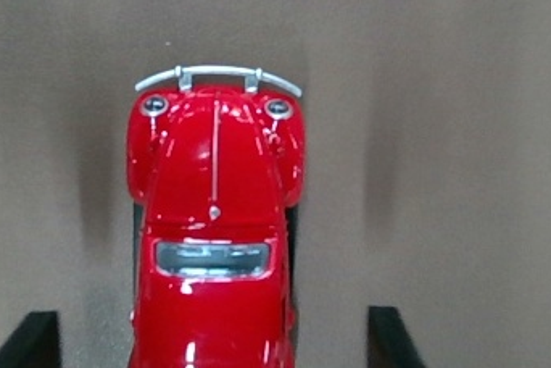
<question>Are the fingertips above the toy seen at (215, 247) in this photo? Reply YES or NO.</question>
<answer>NO</answer>
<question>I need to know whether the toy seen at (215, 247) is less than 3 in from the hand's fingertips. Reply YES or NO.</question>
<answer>YES</answer>
